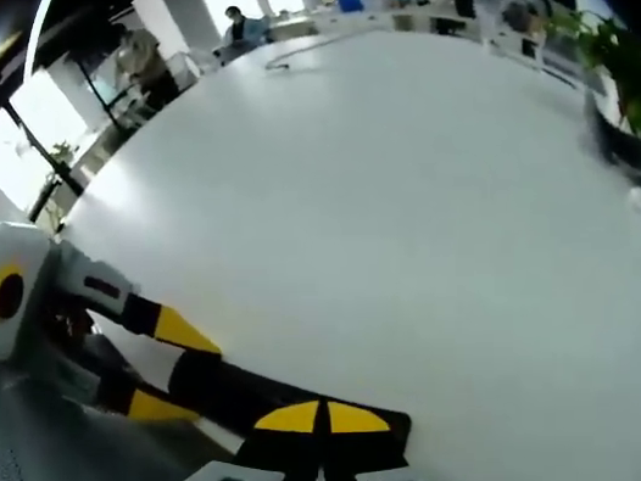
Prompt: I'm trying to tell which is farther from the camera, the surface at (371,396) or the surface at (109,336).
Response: surface at (109,336)

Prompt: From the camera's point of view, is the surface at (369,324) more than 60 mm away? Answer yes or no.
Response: Yes

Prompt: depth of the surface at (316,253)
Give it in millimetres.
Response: 183

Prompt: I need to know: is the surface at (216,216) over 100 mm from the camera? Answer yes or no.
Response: Yes

